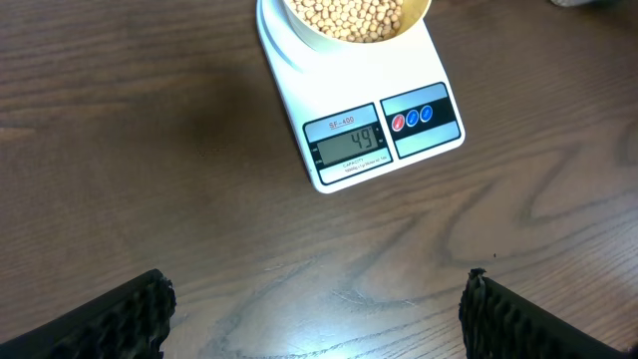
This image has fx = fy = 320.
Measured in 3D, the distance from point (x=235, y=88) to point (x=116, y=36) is 11 centimetres.
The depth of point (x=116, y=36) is 28 centimetres.
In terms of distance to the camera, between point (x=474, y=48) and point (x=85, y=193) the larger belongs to point (x=474, y=48).
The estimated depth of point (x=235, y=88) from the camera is 29 centimetres.
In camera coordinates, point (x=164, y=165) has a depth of 27 centimetres.
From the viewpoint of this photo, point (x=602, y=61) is 36 centimetres away.
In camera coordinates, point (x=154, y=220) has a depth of 26 centimetres.
